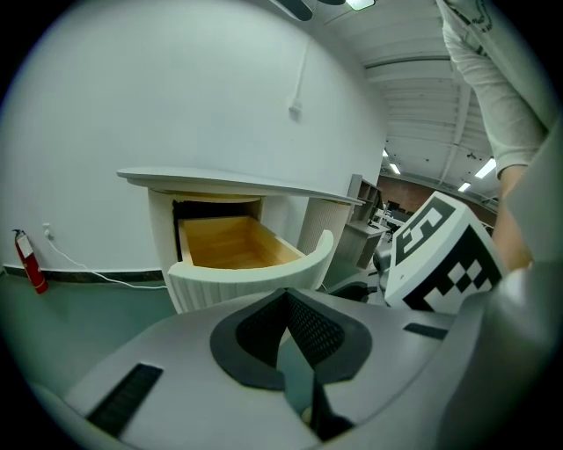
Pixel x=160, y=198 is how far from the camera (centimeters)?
Depth: 23.3 cm.
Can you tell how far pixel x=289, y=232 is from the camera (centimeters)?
It's about 116.7 cm away.
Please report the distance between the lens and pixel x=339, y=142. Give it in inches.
That's 43.9 in.
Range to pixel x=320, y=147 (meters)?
1.016 m.
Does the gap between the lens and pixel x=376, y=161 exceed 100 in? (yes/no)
No.
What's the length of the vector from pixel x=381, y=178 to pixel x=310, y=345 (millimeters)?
6779 mm or so.
